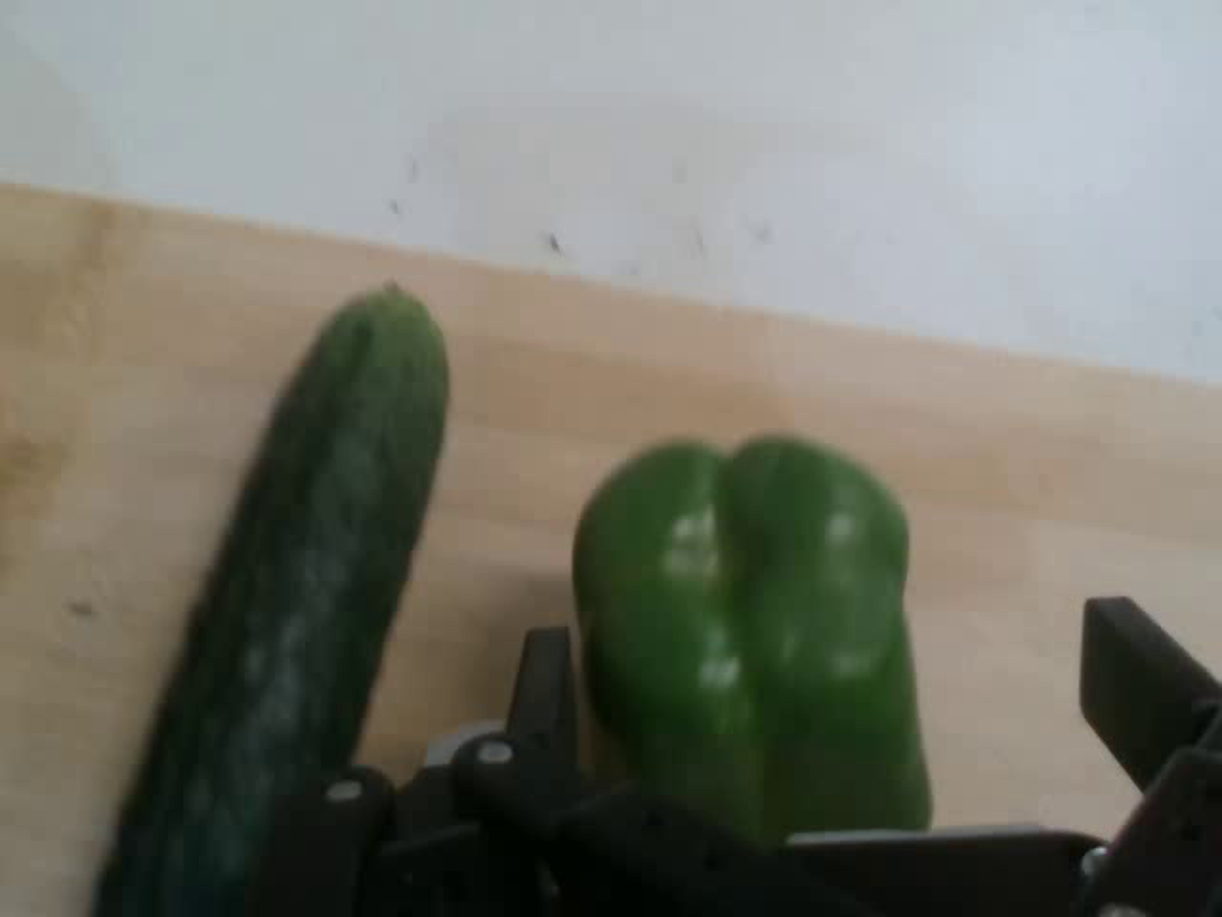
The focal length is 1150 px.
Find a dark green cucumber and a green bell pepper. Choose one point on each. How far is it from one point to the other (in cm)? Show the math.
Dark green cucumber: at (296, 612), depth: about 18.5 cm
Green bell pepper: at (755, 612), depth: about 18.7 cm
Difference in the image plane: about 7.4 cm
Depth difference = 18.7 - 18.5 = 0.2 cm
Straight-line distance = sqrt(difference in the image plane^2 + depth difference^2) = sqrt(7.4^2 + 0.2^2) = 7.4 cm
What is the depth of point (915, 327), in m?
0.306
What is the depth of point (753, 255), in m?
0.312
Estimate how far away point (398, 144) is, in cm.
32.0
